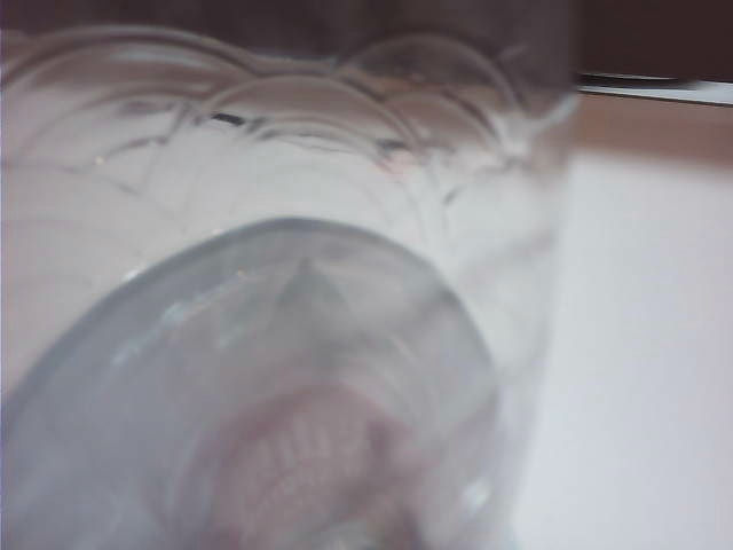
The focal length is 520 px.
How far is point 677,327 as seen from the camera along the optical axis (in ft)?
0.80

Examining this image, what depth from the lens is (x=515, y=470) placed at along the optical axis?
0.20m

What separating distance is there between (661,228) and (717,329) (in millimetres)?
81

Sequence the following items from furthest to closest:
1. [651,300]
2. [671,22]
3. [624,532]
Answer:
[671,22] → [651,300] → [624,532]

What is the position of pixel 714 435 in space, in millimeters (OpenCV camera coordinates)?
(131, 63, 201)

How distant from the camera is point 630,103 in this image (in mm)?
435

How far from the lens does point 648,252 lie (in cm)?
28.8

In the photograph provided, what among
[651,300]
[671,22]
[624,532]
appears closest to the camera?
[624,532]

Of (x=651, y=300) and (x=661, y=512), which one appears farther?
(x=651, y=300)

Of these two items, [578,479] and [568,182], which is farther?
[568,182]

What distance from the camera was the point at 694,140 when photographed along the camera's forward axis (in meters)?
0.38

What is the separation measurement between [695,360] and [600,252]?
3.20 inches

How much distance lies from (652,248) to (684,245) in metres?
0.02

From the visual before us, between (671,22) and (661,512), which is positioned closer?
(661,512)

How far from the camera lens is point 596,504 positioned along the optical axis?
0.608ft

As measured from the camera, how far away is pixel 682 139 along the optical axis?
0.38 meters

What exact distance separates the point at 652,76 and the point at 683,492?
0.35 m

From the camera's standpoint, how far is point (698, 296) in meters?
0.26

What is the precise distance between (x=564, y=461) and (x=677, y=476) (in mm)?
39

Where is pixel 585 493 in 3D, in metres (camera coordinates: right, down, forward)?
(0.077, 0.079, 0.189)

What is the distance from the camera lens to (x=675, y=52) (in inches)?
15.56

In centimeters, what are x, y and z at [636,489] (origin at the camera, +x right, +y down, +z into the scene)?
(9.4, 7.8, 18.8)

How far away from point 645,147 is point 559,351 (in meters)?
0.22
